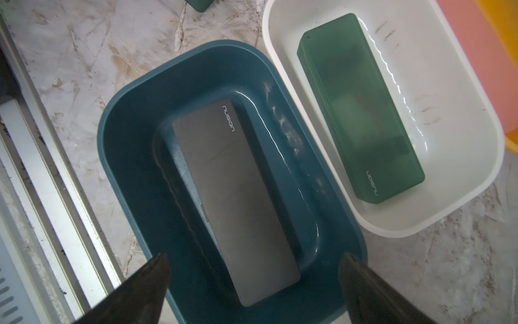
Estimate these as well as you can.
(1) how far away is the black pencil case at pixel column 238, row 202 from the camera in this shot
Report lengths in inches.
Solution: 7.6 inches
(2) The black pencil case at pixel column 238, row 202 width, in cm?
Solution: 7.1 centimetres
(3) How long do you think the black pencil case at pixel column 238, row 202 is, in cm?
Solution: 19.6 centimetres
